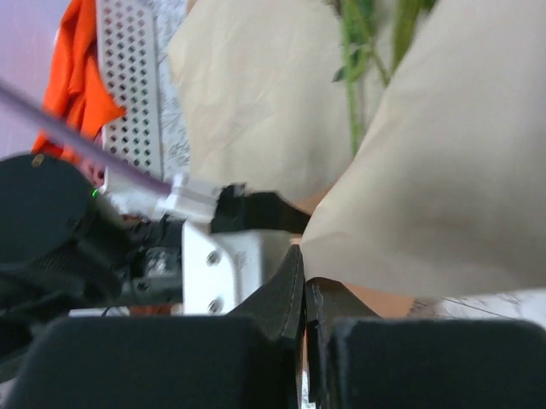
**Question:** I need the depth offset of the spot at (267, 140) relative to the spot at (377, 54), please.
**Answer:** 0.10 m

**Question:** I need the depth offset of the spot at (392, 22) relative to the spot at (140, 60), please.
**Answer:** -0.28 m

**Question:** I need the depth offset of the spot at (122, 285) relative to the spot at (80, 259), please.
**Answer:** 0.04 m

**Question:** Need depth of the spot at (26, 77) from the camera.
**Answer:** 0.65 m

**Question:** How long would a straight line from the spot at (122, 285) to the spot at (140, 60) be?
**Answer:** 0.44 m

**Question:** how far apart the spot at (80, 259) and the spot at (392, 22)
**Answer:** 0.27 m

